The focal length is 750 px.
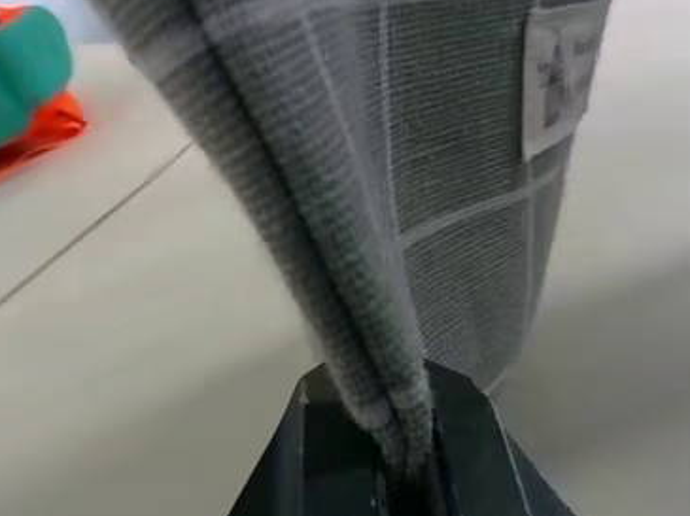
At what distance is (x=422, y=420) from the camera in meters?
0.07

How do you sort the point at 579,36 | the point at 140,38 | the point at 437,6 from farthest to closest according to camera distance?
the point at 579,36 > the point at 437,6 > the point at 140,38

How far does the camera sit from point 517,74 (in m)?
0.12

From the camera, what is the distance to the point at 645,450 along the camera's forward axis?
6.28 inches

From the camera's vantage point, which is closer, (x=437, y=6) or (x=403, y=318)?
(x=403, y=318)

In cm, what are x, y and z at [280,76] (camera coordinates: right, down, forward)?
(-0.5, -1.4, 6.2)

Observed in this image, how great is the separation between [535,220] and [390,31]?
55 millimetres

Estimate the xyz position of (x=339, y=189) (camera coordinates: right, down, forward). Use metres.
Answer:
(-0.001, -0.005, 0.063)

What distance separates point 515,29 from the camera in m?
0.12

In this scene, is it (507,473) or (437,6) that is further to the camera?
(437,6)

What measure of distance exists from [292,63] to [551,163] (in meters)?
0.09

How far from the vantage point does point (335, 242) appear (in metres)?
0.06

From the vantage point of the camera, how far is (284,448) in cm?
6.7

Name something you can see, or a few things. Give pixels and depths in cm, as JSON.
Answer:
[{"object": "fabric", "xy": [441, 87], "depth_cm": 11.1}]

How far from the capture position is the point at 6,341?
11.64 inches

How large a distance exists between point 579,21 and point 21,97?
1.476 ft

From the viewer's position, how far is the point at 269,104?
0.06 metres
